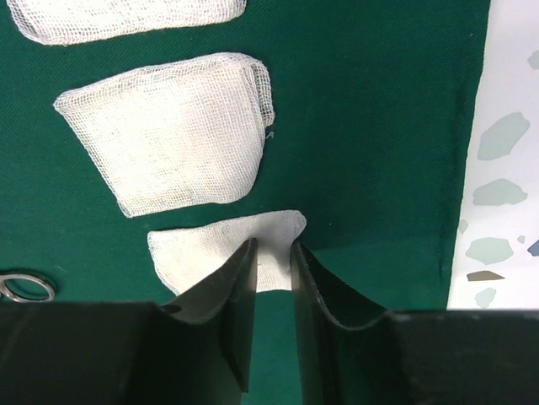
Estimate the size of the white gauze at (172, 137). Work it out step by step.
Real size ≈ 7.0 cm
Opposite edges: (88, 153), (273, 118)
Size in pixels = √((273 − 88)² + (153 − 118)²) = 188 px
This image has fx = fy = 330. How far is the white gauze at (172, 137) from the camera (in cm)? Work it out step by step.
Depth = focal length × real size / size in pixels = 330 × 7.0 / 188 = 12.3 cm
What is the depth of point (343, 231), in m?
0.143
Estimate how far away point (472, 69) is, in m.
0.102
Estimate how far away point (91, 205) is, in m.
0.138
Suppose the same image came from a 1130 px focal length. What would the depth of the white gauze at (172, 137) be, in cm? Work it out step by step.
Depth = focal length × real size / size in pixels = 1130 × 7.0 / 188 = 42.1 cm
